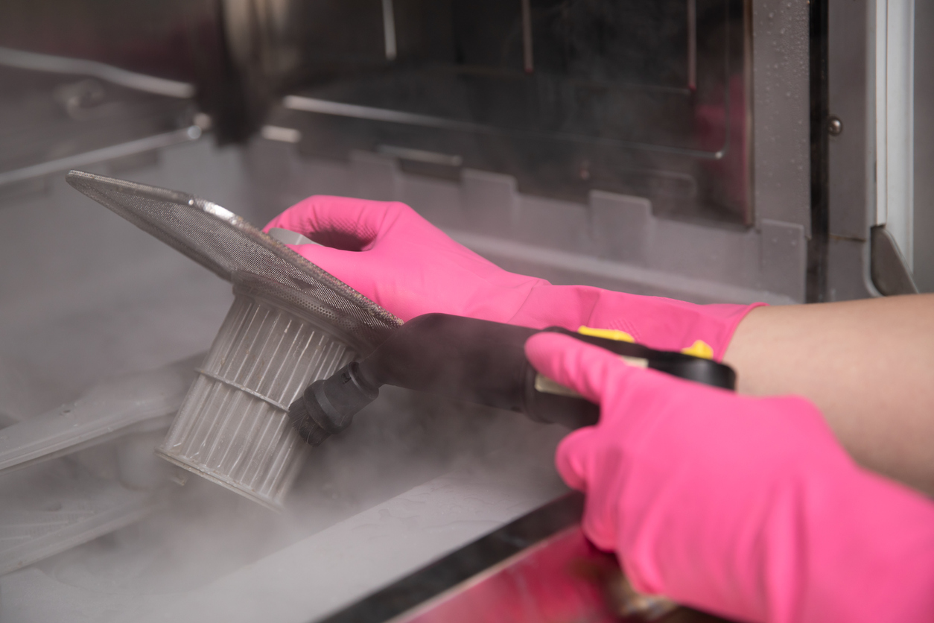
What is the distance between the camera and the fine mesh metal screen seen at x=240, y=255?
54.2 cm.

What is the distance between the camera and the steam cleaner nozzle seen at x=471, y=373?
51.0 cm.

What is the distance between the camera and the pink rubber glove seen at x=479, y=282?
61.0 cm.

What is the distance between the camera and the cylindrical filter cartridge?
58.7 cm.

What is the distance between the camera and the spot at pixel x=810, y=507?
40.1 cm.

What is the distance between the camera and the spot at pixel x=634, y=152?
73.7 cm.

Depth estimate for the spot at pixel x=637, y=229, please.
74.7 cm.

